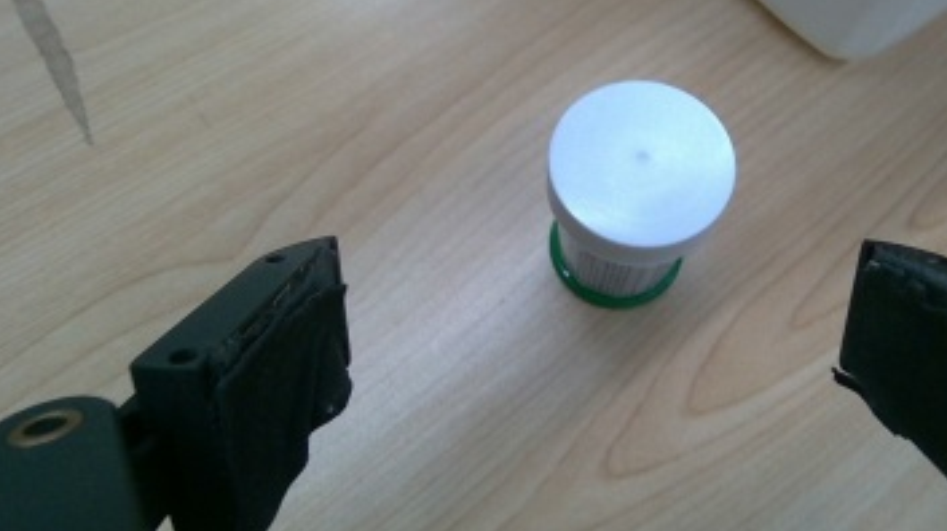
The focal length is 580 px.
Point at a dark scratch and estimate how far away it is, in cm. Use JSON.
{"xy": [41, 28], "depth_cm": 20.9}
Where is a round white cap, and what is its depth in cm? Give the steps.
Pixel: (642, 148)
Edges: (548, 172), (733, 172)
Size in pixels = 733 - 548 = 185 px
Physical size: about 3.9 cm
Depth = focal length * physical size / size in pixels = 580 * 3.9 / 185 = 12.2 cm
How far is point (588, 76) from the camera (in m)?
0.195
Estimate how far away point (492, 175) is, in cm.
18.4
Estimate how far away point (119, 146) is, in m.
0.192
